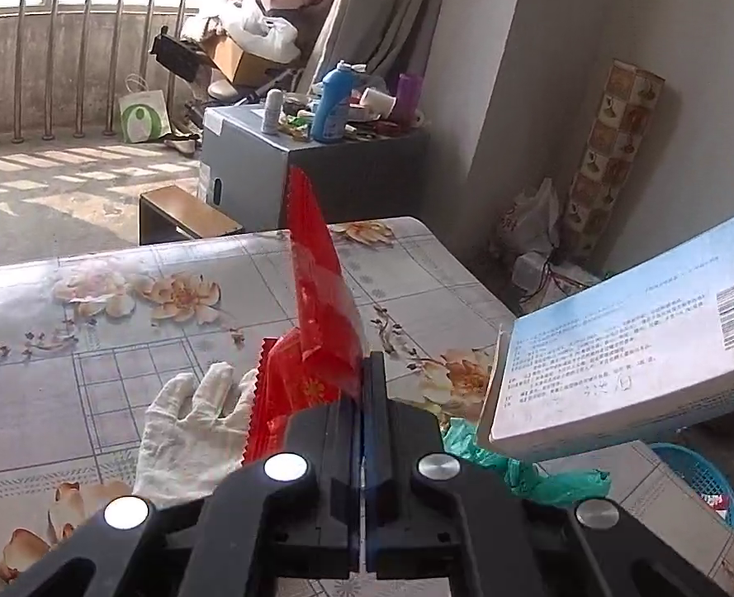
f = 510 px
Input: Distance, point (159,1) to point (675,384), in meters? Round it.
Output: 2.37
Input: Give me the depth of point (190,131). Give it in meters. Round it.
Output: 2.09
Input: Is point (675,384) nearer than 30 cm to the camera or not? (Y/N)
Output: Y
